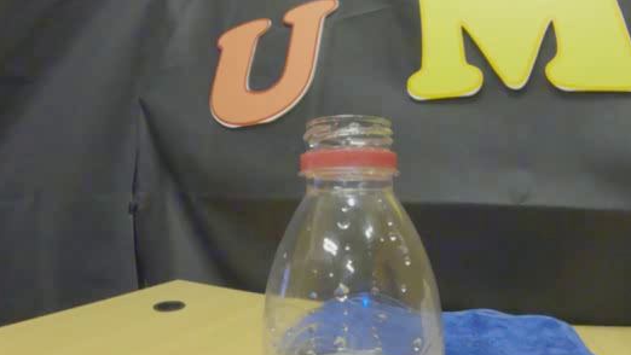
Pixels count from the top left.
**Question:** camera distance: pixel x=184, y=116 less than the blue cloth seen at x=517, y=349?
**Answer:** no

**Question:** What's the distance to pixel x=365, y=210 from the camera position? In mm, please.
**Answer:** Looks like 108 millimeters.

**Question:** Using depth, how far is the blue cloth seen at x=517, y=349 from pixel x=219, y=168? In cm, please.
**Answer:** Somewhere around 62.8 centimeters.

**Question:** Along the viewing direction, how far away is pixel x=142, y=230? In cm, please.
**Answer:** Around 93.9 centimeters.

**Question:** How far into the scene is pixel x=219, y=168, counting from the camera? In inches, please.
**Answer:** Somewhere near 29.6 inches.

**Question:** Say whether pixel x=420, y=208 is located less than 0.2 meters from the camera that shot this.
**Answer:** no

